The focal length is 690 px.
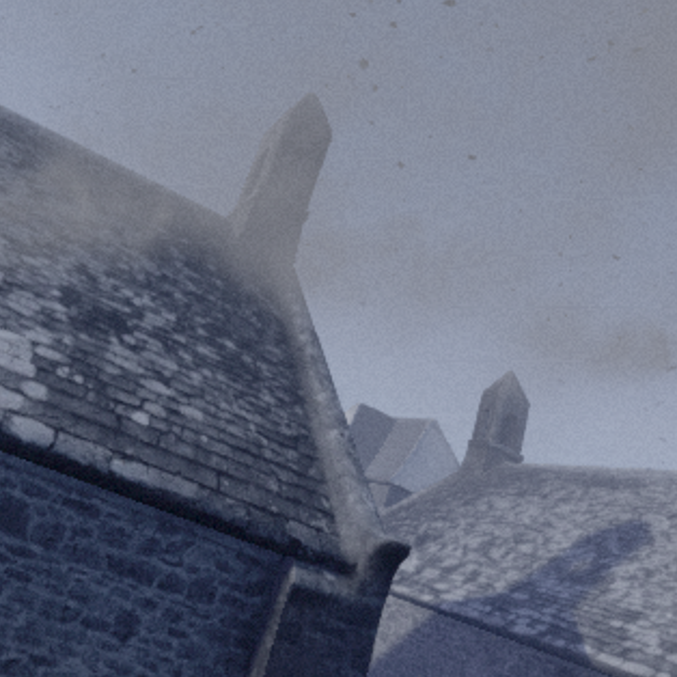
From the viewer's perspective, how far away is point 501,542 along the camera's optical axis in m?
23.0

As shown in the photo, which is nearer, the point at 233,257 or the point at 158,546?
the point at 158,546

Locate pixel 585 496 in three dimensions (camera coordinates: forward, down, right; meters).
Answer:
(24.37, 5.05, 7.80)

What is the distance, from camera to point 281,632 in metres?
7.80

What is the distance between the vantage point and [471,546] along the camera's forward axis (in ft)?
76.9

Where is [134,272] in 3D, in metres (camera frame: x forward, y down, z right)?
(10.95, -1.09, -3.39)

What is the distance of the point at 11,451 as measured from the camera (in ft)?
22.3

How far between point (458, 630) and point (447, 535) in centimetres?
545

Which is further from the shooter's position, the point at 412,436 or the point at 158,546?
the point at 412,436

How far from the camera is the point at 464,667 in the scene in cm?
1894

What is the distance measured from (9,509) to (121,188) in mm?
8265

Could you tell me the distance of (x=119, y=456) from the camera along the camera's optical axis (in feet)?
24.6

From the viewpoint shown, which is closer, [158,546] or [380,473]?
[158,546]

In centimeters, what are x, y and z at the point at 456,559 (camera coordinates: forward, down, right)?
(2289, 680, 345)

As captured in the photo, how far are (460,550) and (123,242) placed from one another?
16301 millimetres

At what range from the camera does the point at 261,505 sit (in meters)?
8.34

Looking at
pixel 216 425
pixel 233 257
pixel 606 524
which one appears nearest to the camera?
pixel 216 425

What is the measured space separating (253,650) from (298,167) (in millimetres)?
11080

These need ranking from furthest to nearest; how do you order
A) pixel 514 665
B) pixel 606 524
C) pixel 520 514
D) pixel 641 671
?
pixel 520 514 → pixel 606 524 → pixel 514 665 → pixel 641 671

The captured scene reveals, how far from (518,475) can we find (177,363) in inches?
842

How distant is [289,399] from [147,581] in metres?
3.86

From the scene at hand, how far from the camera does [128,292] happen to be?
10.3 meters

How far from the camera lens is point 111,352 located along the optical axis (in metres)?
8.90
